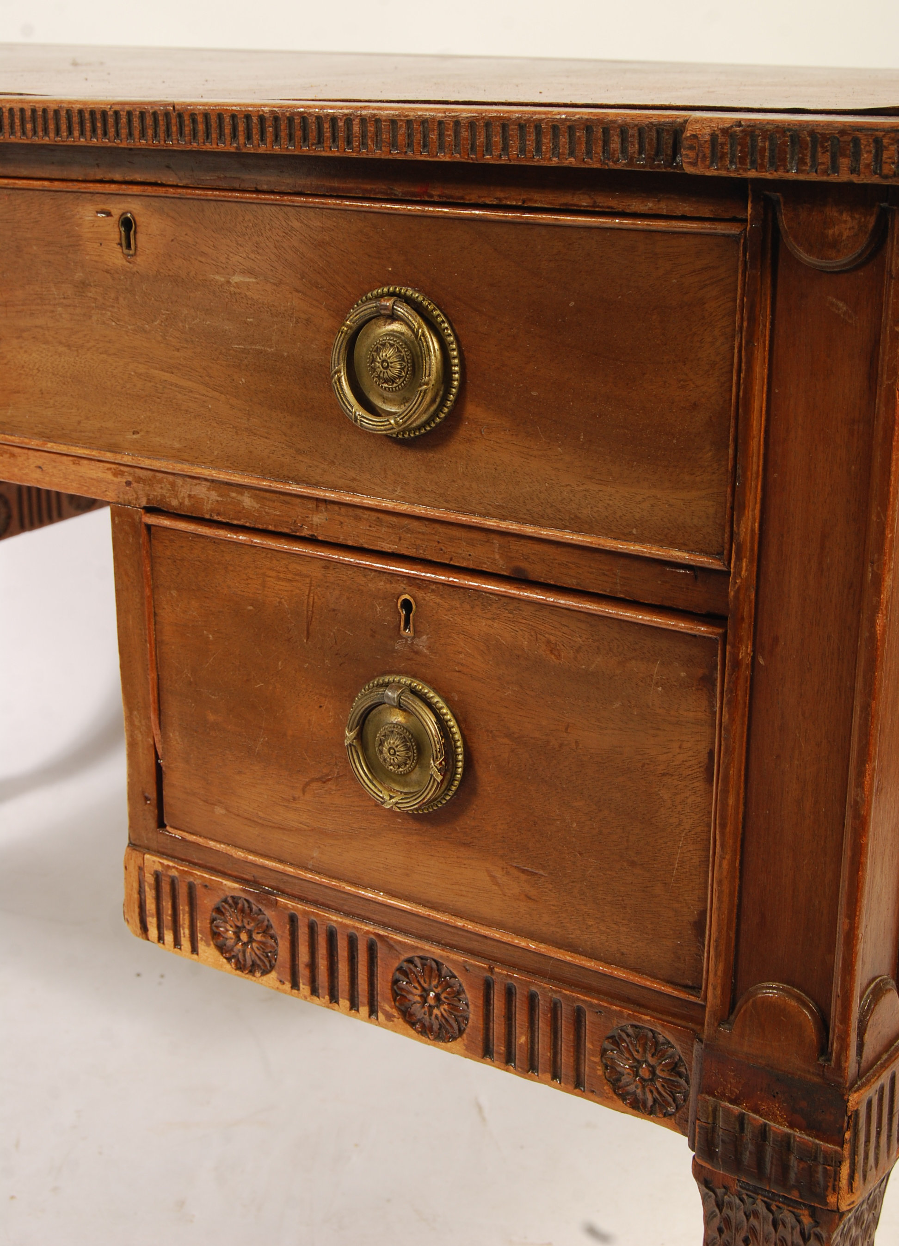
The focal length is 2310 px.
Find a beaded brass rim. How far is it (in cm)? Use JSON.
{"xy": [429, 360], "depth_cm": 99.4}
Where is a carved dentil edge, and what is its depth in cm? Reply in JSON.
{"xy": [414, 987], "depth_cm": 110.2}
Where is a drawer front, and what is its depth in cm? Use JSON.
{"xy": [519, 709], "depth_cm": 102.5}
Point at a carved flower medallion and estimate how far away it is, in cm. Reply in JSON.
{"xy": [645, 1071], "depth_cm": 103.4}
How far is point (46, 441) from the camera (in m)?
1.15
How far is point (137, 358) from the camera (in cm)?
110.0
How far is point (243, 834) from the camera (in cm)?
114.2
